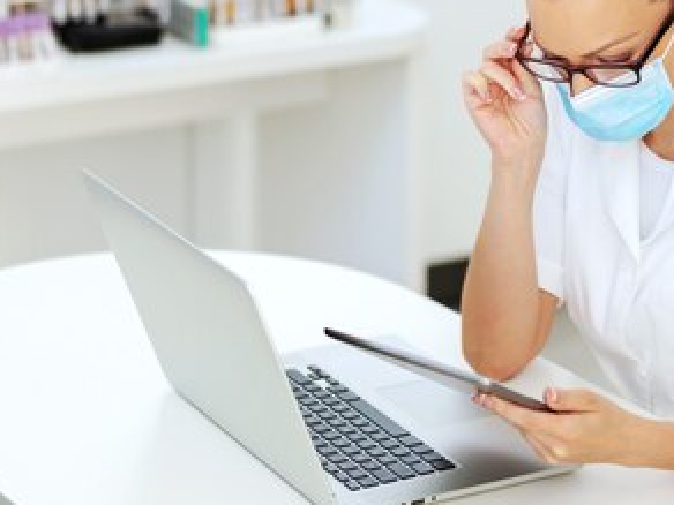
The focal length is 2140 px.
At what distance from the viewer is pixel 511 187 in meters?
2.18

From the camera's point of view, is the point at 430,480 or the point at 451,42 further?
the point at 451,42

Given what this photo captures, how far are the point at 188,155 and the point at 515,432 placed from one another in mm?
1936

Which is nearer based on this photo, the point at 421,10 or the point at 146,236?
the point at 146,236

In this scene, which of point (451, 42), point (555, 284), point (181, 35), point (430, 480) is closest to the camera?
point (430, 480)

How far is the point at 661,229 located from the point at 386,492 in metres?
0.44

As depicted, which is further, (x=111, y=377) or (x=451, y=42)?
(x=451, y=42)

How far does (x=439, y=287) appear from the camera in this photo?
4.25 m

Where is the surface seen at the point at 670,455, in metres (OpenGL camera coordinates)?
(0.30, -0.18, -1.91)

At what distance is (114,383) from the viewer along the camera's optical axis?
2.14 meters

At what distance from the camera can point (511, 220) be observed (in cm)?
219

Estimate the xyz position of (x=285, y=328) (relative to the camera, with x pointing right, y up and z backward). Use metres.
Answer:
(-0.05, -0.08, -2.27)

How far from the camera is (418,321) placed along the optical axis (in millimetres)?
2306

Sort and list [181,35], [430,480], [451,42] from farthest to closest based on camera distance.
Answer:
[451,42], [181,35], [430,480]

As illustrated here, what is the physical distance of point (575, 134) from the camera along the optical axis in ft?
7.31

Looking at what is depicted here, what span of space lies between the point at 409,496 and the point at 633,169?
18.9 inches

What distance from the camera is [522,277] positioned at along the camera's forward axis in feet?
7.16

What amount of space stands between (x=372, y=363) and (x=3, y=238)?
66.4 inches

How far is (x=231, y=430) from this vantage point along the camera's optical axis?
79.1 inches

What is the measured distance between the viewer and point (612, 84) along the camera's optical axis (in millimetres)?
2031

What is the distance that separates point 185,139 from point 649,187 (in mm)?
1781

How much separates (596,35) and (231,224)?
1771mm

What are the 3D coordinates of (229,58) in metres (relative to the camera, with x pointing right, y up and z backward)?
(-0.17, 0.30, -3.33)
